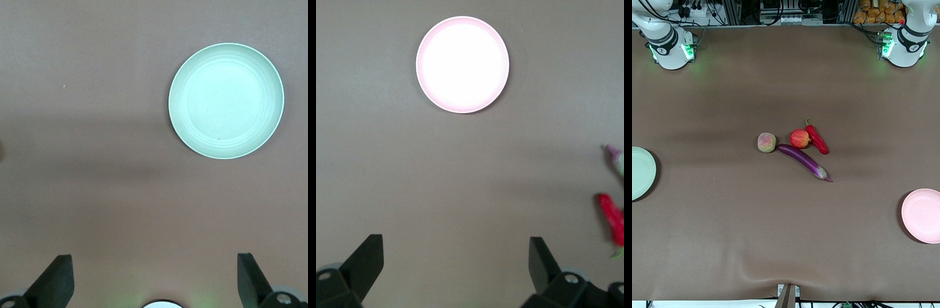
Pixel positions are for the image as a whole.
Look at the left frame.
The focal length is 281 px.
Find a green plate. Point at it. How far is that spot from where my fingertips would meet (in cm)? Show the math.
Where the fingertips would meet: pixel (155, 259), depth ≈ 16.4 cm
Green plate: pixel (225, 100), depth ≈ 56.8 cm
Ahead = object depth - fingertip depth = 56.8 - 16.4 = 40.4 cm
Right of the fingertips ≈ 11.6 cm
Down from the fingertips ≈ -17.4 cm
Total distance = sqrt(ahead^2 + right^2 + down^2) = sqrt(40.4^2 + 11.6^2 + (-17.4)^2) = 45.5 cm
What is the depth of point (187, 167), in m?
0.61
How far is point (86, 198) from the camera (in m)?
0.65
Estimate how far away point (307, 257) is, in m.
0.65
